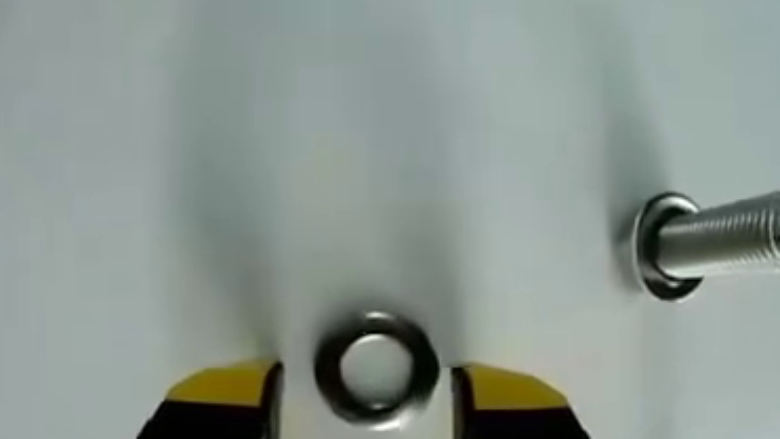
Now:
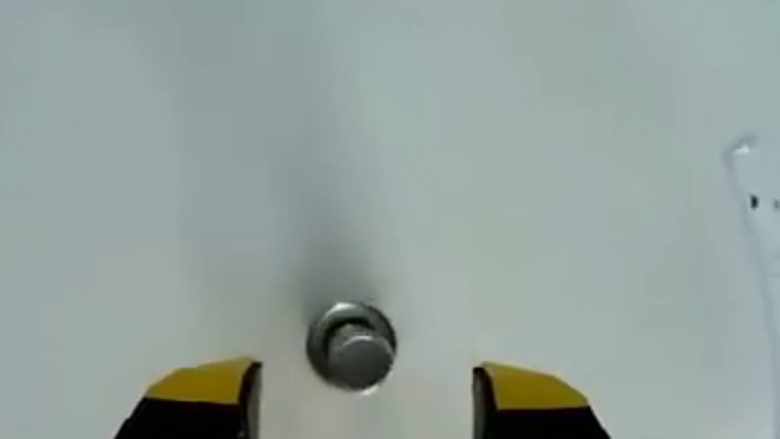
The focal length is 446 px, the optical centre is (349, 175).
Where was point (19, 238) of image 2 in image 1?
[186, 78]
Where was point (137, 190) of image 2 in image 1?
[399, 26]
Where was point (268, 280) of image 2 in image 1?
[577, 163]
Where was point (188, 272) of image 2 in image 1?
[476, 140]
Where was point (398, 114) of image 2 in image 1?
[679, 12]
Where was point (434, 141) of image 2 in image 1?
[710, 47]
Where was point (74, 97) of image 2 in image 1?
out of view
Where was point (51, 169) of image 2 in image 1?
out of view
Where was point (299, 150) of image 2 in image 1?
[599, 20]
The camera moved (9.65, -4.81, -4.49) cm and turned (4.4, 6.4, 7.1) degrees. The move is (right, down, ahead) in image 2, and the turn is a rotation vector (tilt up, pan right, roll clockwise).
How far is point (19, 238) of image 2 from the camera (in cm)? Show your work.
Match in image 1: (186, 78)
Lens distortion: too large to triangulate
Depth by eye: about 18.7 cm
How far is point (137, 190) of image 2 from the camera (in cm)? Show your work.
Match in image 1: (399, 26)
Lens distortion: too large to triangulate
Depth by eye: about 19.8 cm
